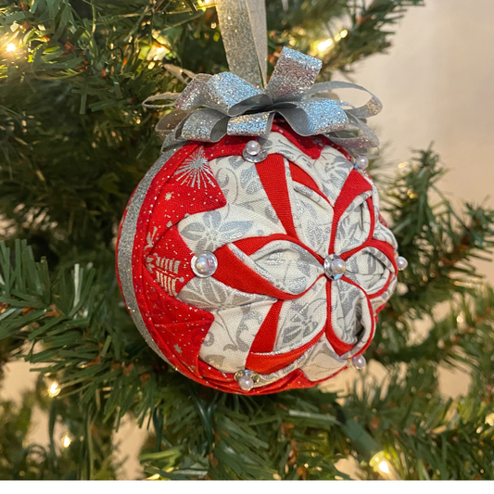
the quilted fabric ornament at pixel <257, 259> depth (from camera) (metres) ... 0.195
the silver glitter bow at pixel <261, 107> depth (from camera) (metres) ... 0.211
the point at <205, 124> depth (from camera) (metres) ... 0.203
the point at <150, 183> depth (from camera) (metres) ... 0.206
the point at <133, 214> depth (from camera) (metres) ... 0.206
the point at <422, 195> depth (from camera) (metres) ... 0.266
